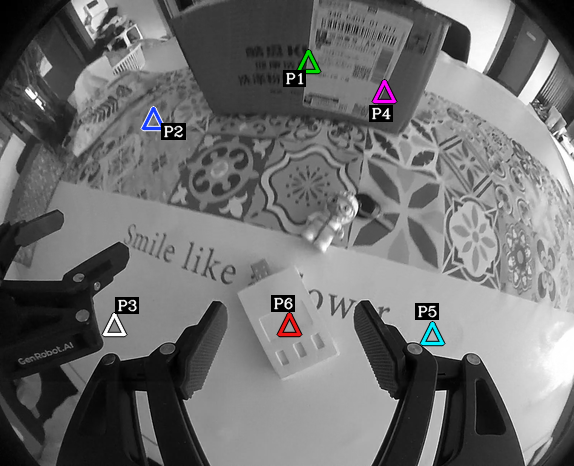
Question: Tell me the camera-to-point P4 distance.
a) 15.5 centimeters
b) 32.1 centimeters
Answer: a

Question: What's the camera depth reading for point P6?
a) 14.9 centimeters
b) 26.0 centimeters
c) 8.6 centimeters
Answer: a

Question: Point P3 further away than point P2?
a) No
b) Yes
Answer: a

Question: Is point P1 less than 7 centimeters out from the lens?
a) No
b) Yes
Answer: a

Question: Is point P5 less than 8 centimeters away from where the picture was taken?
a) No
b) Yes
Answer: a

